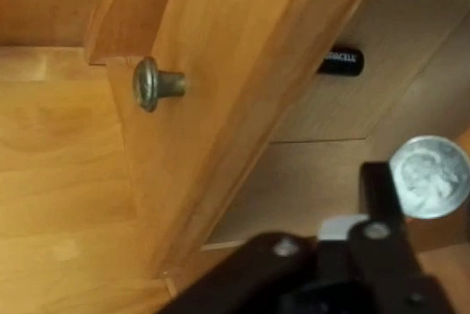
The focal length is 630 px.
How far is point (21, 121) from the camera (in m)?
0.44
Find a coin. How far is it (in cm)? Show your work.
Position in the image: (430, 163)
Endpoints: (422, 136), (444, 215)
Span in the image = √((444 − 422)² + (215 − 136)²) = 82 px
Real span ≈ 2.2 cm
Depth = focal length × real span / span in the image = 630 × 2.2 / 82 = 16.9 cm
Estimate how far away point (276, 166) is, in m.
0.38
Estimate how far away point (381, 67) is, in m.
0.33
